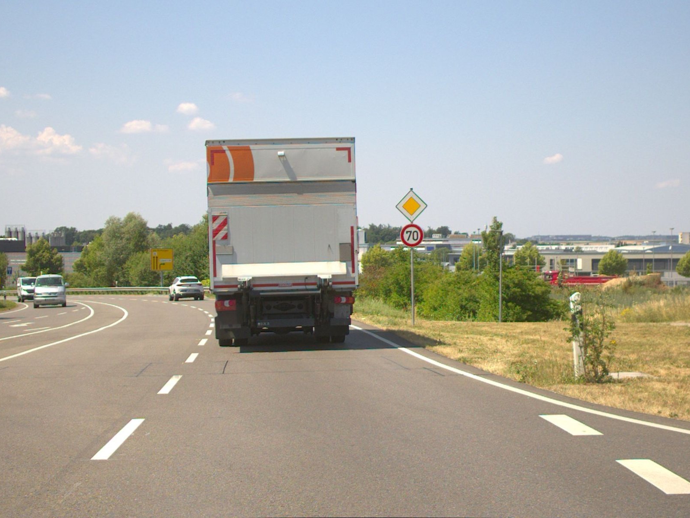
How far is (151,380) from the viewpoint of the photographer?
18201 millimetres

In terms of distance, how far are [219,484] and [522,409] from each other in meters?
5.15

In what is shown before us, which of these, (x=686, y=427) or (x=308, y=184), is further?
(x=308, y=184)

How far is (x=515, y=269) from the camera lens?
70.0 meters

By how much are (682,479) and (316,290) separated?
15235 mm

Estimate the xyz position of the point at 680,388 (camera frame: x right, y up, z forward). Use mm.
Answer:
(3639, -1395, 15998)

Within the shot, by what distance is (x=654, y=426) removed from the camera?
41.1 feet

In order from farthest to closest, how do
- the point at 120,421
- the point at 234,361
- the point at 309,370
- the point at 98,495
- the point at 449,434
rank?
the point at 234,361 > the point at 309,370 > the point at 120,421 > the point at 449,434 > the point at 98,495

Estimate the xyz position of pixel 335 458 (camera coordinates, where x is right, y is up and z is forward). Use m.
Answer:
(-0.07, -1.44, 10.77)

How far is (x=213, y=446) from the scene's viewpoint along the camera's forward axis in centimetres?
1140

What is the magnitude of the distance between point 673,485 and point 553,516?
4.59 ft

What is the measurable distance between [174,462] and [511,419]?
373 centimetres

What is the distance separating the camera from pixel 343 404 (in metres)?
14.8

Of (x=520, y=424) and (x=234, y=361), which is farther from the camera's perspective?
(x=234, y=361)

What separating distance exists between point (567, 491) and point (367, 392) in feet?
22.9

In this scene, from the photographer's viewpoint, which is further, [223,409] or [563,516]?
[223,409]

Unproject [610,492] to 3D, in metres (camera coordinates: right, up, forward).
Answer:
(1.66, -1.44, 9.19)

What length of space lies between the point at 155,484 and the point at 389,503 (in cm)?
169

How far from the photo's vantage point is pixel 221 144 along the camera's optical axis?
24.4 metres

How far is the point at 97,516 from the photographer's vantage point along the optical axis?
8.39m

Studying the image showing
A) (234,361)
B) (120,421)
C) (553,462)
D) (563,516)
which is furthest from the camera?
(234,361)

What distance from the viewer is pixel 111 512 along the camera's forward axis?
8553 mm

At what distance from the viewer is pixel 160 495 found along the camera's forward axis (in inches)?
355
